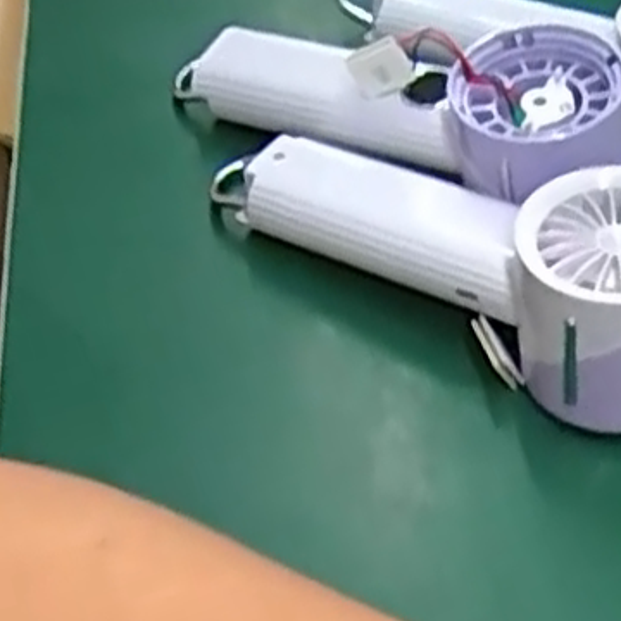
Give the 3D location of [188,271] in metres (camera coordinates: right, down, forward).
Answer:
(-0.046, -0.015, 0.443)

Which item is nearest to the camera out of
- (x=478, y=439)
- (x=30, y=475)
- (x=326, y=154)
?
(x=30, y=475)

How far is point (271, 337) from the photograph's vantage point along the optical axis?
41.4 cm

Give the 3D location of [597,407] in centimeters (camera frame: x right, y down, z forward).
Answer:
(9.0, 3.1, 35.2)

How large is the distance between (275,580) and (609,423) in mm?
132

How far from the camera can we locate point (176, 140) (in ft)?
1.57

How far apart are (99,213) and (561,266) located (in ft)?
0.69

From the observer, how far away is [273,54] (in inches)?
17.45

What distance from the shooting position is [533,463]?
0.37m

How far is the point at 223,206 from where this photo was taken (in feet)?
1.42

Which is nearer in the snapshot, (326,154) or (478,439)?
(478,439)

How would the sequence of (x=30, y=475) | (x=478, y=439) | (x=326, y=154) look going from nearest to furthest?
(x=30, y=475) < (x=478, y=439) < (x=326, y=154)

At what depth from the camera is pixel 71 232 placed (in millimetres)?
469

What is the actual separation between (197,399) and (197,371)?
1.1 centimetres

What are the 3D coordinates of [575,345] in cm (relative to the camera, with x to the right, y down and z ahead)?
(7.9, 1.1, 33.2)

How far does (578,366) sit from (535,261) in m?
0.04

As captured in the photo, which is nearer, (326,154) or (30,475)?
(30,475)

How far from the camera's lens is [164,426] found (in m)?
0.41

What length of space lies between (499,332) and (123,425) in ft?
0.45

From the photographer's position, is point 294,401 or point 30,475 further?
point 294,401

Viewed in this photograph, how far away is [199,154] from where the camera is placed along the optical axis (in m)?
0.48

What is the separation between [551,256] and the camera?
33.8 cm

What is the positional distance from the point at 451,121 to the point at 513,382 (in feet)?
0.31
